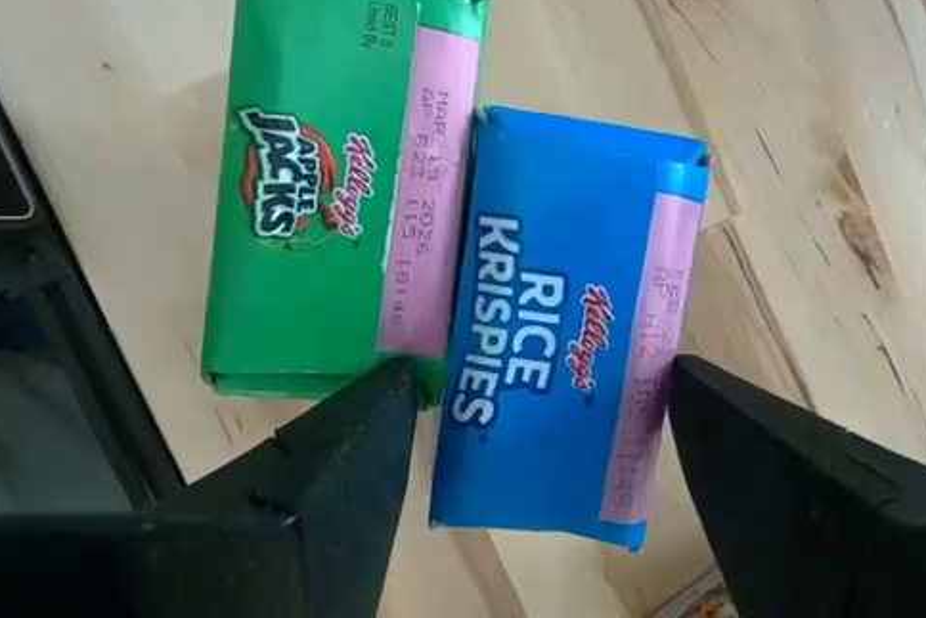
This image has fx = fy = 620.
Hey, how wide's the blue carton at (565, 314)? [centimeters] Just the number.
3.7

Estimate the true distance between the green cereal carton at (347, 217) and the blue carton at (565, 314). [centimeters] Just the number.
3.8

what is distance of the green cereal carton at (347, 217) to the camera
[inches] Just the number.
3.9

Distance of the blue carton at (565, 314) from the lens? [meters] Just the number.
0.101

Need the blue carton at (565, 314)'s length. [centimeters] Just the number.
6.8

